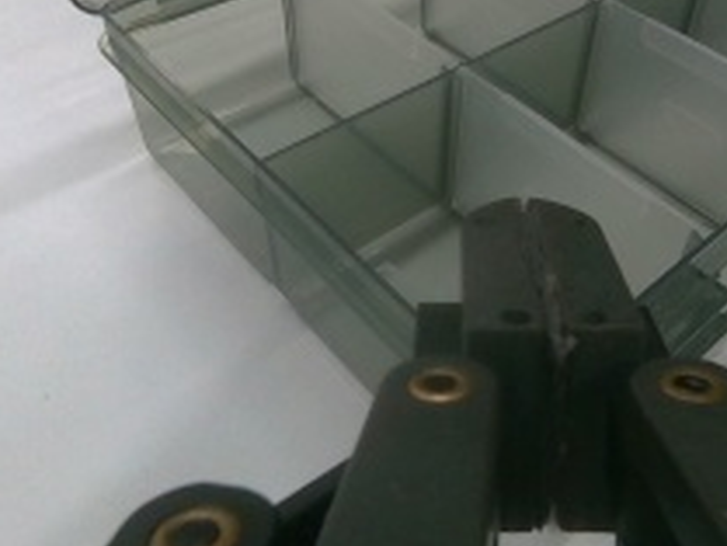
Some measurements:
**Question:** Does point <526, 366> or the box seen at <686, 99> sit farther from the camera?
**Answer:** the box seen at <686, 99>

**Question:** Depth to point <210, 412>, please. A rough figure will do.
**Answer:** 15 centimeters

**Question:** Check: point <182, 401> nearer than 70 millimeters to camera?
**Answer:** no

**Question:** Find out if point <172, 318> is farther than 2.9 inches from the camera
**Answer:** yes

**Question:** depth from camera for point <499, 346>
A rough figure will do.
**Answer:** 8 centimeters

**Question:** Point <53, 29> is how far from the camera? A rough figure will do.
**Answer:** 24 centimeters

